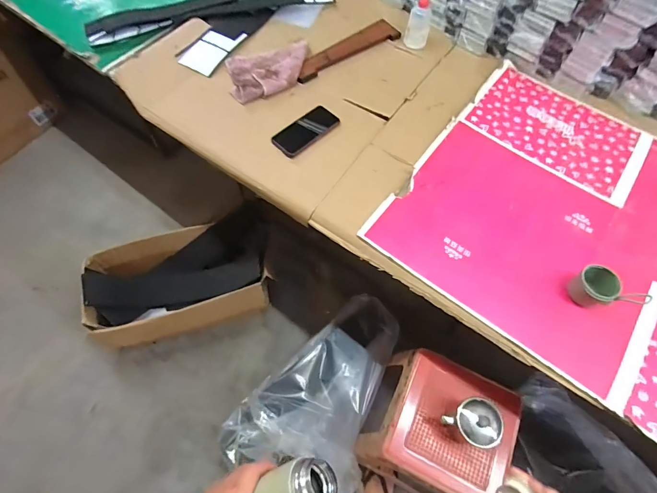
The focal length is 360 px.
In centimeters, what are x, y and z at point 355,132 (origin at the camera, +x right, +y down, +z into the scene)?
(6.6, -27.6, 87.3)

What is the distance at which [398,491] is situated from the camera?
1.096m

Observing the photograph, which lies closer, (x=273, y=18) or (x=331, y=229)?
(x=331, y=229)

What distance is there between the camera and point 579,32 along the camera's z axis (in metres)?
0.860

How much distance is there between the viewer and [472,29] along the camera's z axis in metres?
0.986

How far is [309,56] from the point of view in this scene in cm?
97.3

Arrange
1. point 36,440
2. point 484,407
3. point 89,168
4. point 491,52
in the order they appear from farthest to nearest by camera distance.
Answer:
point 89,168
point 36,440
point 491,52
point 484,407

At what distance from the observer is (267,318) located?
1361 mm

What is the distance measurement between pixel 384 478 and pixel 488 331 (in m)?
0.707

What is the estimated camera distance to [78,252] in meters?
1.496

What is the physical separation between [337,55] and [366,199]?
0.455 metres

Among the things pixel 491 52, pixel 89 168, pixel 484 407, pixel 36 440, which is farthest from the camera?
pixel 89 168

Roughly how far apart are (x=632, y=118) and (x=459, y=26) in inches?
19.93

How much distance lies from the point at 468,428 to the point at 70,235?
1.628 metres

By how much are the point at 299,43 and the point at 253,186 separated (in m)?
0.476

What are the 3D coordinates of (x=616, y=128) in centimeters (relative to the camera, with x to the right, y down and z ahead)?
(72.0, -29.6, 90.1)

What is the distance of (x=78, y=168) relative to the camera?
5.392 feet

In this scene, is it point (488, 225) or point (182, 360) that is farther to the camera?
point (182, 360)

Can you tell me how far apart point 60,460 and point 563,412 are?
1619mm

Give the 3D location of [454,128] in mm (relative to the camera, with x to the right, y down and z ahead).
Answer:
(306, -286, 872)

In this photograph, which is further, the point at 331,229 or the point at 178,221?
the point at 178,221

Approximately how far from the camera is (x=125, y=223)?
1609 millimetres

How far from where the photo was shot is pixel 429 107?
2.978ft
